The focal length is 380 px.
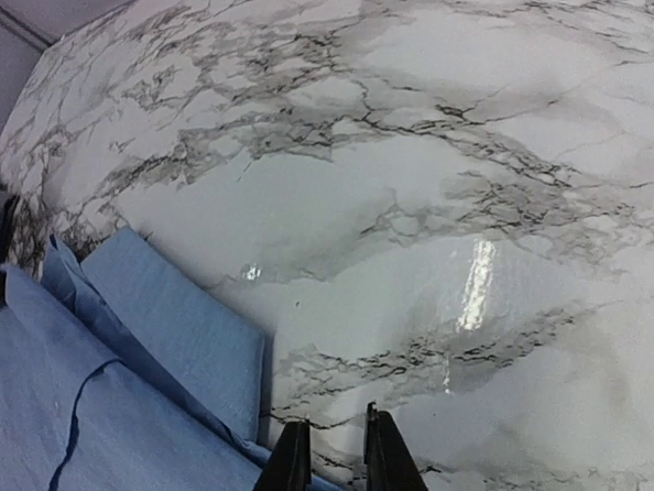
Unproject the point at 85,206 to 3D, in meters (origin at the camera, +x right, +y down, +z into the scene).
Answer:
(-0.189, -0.031, 0.255)

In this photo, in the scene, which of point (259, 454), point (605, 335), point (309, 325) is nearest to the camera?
point (605, 335)

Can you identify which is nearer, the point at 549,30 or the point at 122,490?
the point at 122,490

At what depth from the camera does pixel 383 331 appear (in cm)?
14.7

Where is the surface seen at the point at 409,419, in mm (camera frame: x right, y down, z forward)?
(32, 67, 133)

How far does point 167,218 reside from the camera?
0.694 ft

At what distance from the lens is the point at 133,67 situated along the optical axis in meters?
0.291

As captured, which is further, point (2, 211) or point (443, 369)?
point (2, 211)

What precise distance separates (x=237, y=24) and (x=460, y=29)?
16.4 cm

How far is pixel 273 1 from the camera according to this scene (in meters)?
0.240

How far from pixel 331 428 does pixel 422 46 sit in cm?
19.0

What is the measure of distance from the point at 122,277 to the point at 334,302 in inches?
4.67

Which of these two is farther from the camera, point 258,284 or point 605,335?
point 258,284

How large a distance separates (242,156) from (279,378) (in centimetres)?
11.8

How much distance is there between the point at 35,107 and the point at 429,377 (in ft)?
1.850

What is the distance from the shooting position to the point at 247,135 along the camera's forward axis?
0.674ft

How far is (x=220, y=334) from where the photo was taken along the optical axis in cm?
15.6

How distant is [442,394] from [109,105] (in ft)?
1.112

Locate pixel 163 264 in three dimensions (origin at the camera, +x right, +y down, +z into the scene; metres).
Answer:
(-0.083, 0.010, 0.182)

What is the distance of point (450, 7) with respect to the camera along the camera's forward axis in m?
0.180

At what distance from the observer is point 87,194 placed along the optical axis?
0.850ft

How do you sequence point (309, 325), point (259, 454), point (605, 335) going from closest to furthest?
point (605, 335) → point (259, 454) → point (309, 325)

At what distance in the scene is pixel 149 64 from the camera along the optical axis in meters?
0.280
